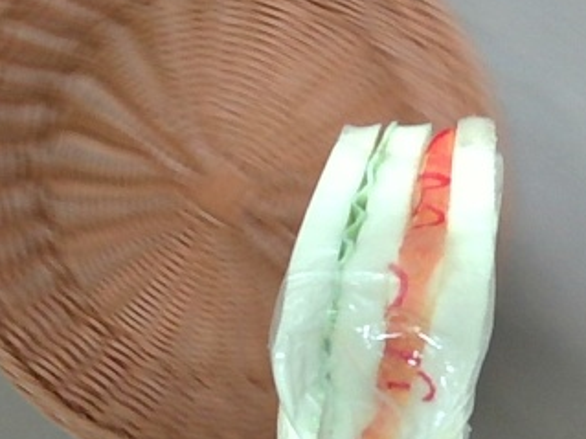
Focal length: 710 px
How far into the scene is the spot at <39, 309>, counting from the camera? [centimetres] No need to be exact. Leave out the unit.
42

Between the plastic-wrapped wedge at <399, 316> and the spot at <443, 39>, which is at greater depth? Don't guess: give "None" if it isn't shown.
spot at <443, 39>

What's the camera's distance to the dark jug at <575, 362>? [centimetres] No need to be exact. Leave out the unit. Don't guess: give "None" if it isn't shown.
None

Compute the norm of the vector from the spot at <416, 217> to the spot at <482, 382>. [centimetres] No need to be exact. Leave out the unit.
24

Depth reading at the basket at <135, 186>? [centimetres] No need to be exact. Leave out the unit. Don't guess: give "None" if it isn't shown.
42

